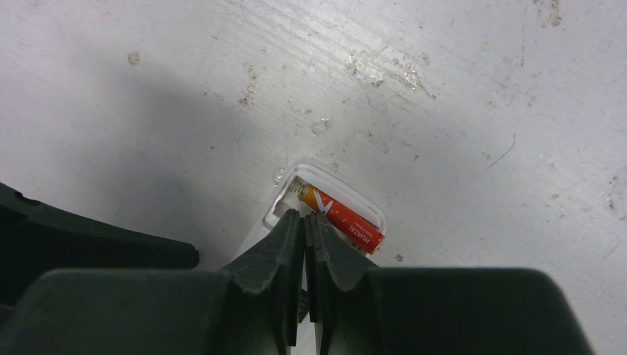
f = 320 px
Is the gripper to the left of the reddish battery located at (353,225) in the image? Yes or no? Yes.
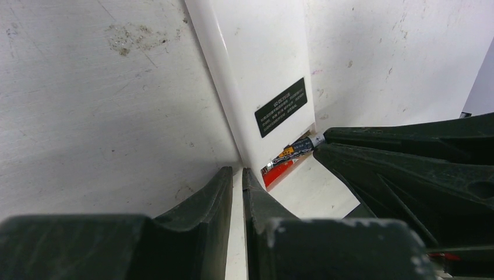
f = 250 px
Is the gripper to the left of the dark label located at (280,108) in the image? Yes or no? Yes.
